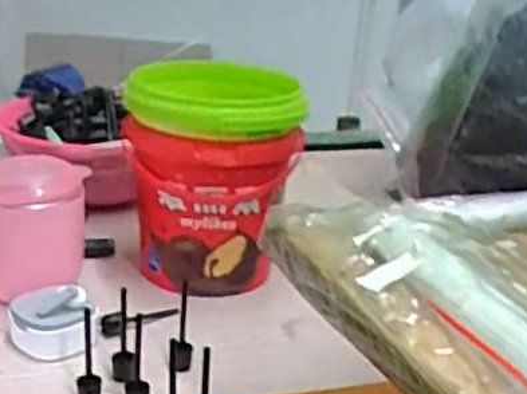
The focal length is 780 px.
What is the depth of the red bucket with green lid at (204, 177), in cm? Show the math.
Edges: (214, 60), (214, 297)
Physical size ≈ 18.4 cm
Apparent size = 297 − 60 = 237 px
Depth = focal length × physical size ÷ apparent size = 780 × 18.4 ÷ 237 = 60.6 cm
